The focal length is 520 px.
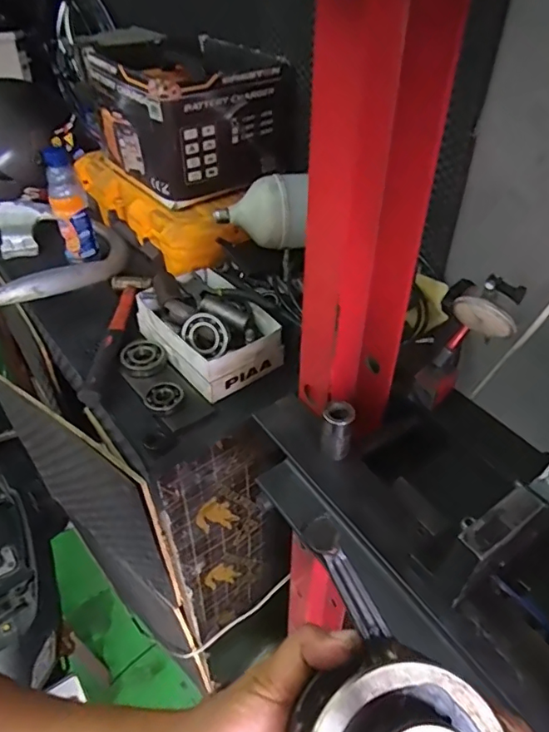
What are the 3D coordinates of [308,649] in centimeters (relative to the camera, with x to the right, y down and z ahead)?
(1.8, 14.7, 27.0)

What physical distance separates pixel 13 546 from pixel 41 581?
0.316ft

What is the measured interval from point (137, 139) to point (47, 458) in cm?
59.6

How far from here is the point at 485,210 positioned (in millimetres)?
749

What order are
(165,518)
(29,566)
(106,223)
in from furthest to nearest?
1. (106,223)
2. (29,566)
3. (165,518)

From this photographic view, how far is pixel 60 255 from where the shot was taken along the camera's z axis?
1044mm

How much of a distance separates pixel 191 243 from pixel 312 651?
744 mm

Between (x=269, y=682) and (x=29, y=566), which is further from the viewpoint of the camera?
(x=29, y=566)

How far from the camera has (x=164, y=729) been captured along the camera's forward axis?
274 mm

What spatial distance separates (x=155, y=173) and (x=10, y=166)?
0.388 m

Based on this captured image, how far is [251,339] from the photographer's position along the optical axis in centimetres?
75.0

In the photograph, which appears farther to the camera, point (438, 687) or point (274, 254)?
point (274, 254)

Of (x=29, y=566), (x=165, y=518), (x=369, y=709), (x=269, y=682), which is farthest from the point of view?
(x=29, y=566)

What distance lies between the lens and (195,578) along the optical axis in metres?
0.893

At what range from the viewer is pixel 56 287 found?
2.924ft

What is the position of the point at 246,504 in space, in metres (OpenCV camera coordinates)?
(-0.046, 0.228, 0.855)

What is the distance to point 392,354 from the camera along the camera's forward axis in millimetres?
538

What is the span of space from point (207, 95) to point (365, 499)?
2.320ft

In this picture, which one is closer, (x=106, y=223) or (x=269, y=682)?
(x=269, y=682)

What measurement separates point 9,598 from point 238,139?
93.6 centimetres

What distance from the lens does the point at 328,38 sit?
0.331 meters

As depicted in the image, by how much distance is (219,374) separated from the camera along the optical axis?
73.5 cm

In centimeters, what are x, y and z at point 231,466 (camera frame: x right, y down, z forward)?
(-6.4, 14.9, 77.2)
